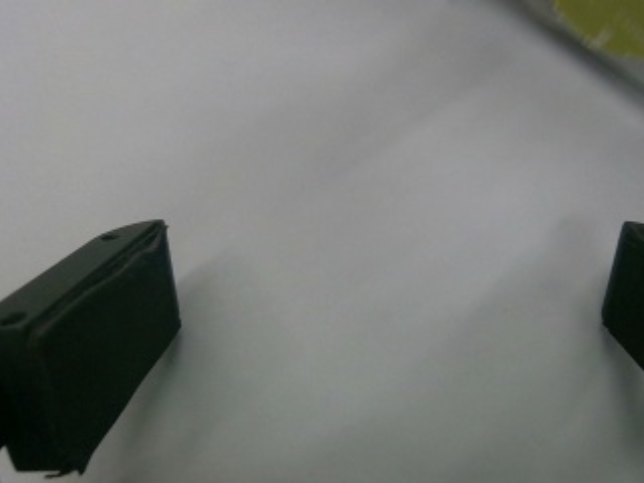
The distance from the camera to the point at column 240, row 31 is 0.135 meters.
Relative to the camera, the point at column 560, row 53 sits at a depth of 0.123 meters.
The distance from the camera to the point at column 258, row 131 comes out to 0.119 meters.
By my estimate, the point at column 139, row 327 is 0.076 meters from the camera.
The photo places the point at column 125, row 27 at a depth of 0.139 meters.
